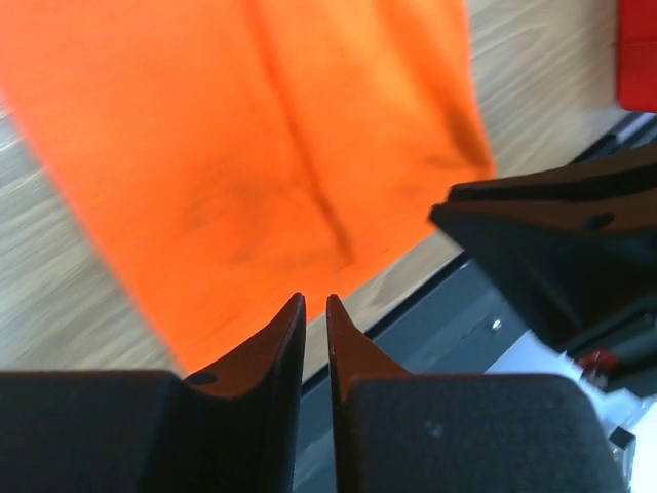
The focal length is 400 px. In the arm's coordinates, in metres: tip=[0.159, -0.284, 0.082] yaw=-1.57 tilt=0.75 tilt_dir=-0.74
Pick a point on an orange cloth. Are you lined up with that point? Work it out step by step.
Orange cloth: at (249, 153)
Spot straight below the gripper: (250, 252)
Offset right in the image ≈ 0.004 m
Offset up in the image ≈ 0.048 m
Image right, in the arm's axes = (cos(yaw), sin(yaw)) = (cos(-1.57), sin(-1.57)) = (0.001, -1.000)
Image up, in the arm's axes = (-sin(yaw), cos(yaw)) = (1.000, 0.001)
Move = offset right · image right + offset up · image up = 0.004 · (0.001, -1.000) + 0.048 · (1.000, 0.001) = (0.048, -0.004) m
New position = tip + move = (0.159, -0.284) + (0.048, -0.004) = (0.207, -0.288) m
Distance to move = √(0.048² + (-0.004)²) = 0.048 m
Lined up (within 0.02 m)? 0.048 ≥ 0.02, so no
